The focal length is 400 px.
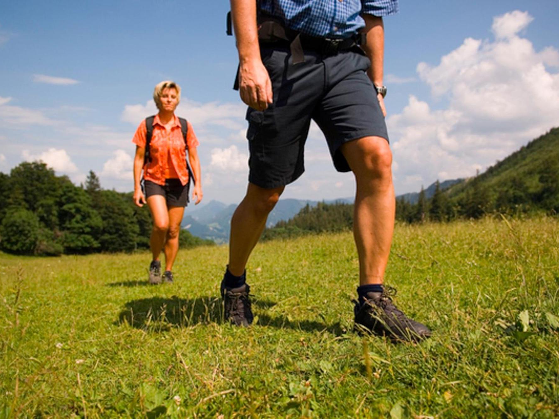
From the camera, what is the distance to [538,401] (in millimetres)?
1330

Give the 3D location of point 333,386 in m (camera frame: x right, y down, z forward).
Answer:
(0.23, 0.75, 1.71)

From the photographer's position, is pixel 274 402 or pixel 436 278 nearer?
pixel 274 402

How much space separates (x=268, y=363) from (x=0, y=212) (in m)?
84.6

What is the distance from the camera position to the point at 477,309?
2.45 meters

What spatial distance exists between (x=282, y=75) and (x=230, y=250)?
127 cm

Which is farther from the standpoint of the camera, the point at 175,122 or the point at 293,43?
the point at 175,122

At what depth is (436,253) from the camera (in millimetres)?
5661

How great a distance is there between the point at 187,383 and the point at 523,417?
1308mm

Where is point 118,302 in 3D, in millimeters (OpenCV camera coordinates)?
(-1861, 1073, 4682)

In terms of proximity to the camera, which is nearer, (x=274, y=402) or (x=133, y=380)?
(x=274, y=402)

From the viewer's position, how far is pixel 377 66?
303 centimetres

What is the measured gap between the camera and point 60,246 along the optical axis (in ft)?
201

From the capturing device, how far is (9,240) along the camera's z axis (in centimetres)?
5994

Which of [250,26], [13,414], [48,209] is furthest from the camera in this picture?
[48,209]

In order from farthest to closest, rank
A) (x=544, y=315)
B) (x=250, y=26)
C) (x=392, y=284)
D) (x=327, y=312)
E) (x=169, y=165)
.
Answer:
1. (x=169, y=165)
2. (x=392, y=284)
3. (x=327, y=312)
4. (x=250, y=26)
5. (x=544, y=315)

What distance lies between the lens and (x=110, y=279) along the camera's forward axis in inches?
274

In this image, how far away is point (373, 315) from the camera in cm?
228

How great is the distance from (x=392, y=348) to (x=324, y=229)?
1007 centimetres

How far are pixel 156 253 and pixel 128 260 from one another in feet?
21.6

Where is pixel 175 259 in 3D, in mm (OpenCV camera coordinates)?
(-2822, 1356, 11018)

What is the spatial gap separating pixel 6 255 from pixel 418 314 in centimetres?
6755

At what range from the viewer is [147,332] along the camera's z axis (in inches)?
124
